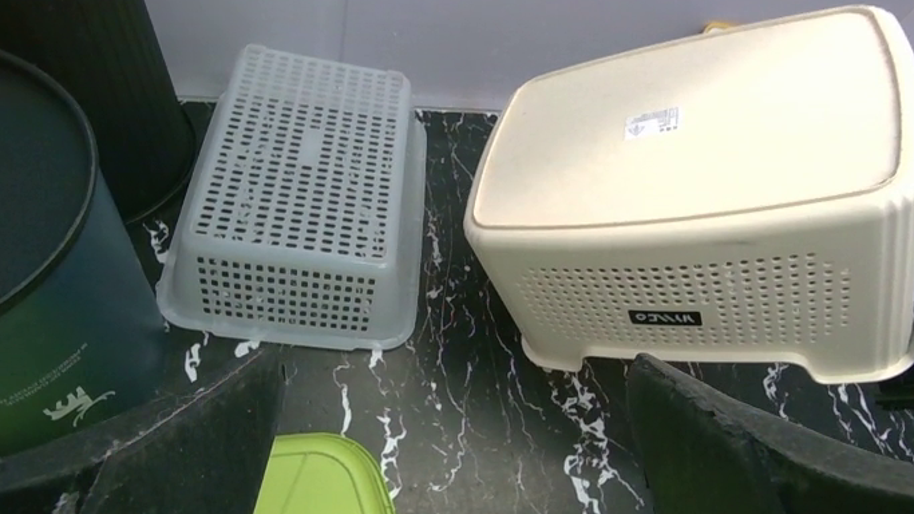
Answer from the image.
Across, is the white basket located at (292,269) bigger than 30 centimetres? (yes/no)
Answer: no
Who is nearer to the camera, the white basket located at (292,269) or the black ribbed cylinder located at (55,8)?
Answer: the black ribbed cylinder
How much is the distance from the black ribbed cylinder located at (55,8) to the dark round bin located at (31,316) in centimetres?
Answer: 24.7 centimetres
